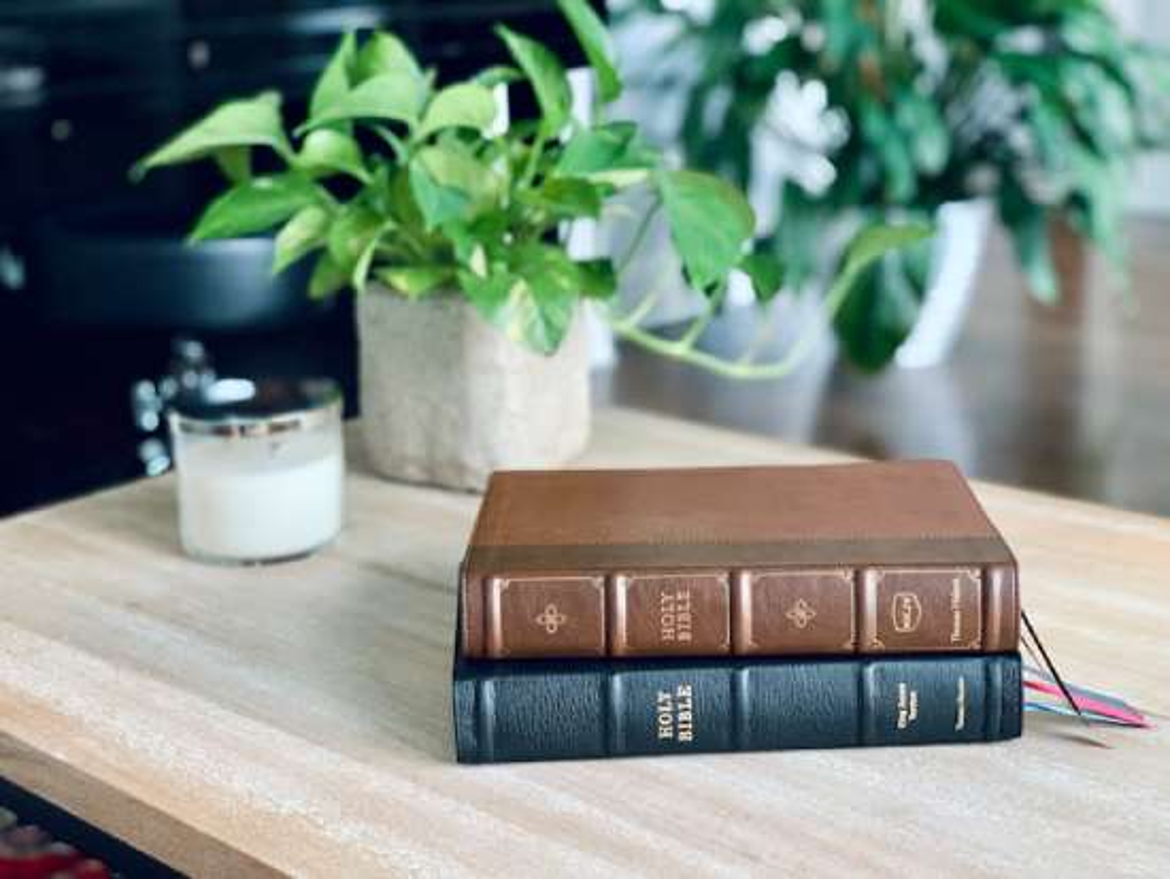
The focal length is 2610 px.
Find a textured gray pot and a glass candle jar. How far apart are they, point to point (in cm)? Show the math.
Textured gray pot: at (464, 392), depth ≈ 140.3 cm
Glass candle jar: at (258, 469), depth ≈ 132.0 cm
Offset across the image ≈ 10.8 cm
Depth offset = 140.3 - 132.0 = 8.3 cm
Distance = √(offset across the image² + depth offset²) = √(10.8² + 8.3²) = 13.6 cm
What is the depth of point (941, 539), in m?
1.133
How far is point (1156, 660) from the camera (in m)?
1.196
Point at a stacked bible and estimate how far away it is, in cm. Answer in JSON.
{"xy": [732, 611], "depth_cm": 110.9}
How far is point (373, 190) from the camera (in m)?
1.365
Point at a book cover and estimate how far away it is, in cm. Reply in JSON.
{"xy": [730, 705], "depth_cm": 110.9}
